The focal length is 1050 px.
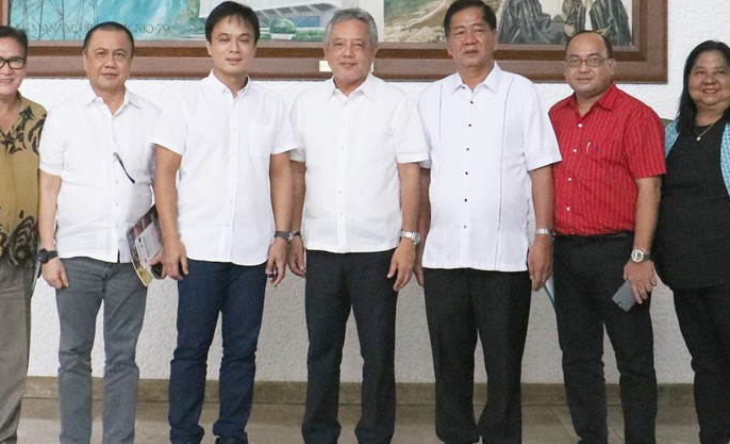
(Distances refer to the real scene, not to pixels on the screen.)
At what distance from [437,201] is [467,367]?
20.8 inches

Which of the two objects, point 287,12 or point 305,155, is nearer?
point 305,155

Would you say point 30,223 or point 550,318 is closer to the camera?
point 30,223

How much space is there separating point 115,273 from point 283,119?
2.30 feet

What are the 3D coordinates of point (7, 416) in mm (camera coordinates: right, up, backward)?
(-1118, -610, -3257)

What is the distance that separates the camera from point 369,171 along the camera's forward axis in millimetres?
3185

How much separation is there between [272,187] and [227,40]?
474mm

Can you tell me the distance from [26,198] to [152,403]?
1.40 m

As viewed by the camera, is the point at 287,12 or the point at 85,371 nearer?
the point at 85,371

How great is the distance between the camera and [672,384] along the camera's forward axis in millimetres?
4386

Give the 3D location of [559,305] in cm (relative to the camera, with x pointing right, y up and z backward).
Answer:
(61, -26, -332)

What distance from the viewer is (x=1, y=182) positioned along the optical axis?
3.13 meters

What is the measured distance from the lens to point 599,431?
3.33m

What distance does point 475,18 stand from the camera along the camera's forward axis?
3140mm

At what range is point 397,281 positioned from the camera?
3.20 m

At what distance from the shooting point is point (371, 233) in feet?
10.4

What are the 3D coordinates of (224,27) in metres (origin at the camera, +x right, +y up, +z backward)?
(-0.43, 0.59, -3.15)

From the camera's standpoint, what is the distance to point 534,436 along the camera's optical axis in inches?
152

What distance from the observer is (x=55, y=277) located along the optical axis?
313cm

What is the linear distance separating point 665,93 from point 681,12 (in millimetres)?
336

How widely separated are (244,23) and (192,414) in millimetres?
1201
